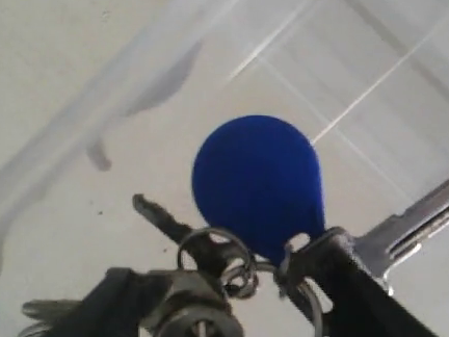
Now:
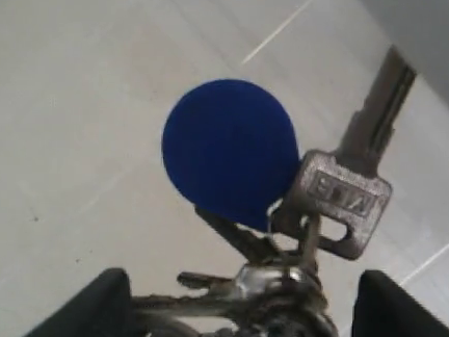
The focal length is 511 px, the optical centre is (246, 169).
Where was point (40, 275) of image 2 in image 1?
hidden
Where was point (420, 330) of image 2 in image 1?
on the gripper
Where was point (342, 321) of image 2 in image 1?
out of view
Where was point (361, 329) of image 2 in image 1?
on the gripper
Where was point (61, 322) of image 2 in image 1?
on the gripper
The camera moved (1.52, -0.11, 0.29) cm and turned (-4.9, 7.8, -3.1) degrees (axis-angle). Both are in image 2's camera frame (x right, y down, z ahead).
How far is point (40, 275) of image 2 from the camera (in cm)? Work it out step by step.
In image 1: hidden, so can't triangulate
Estimated depth ≈ 26.1 cm
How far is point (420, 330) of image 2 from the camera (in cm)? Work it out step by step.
In image 1: it moves with the camera, so can't triangulate
Estimated depth ≈ 9.0 cm
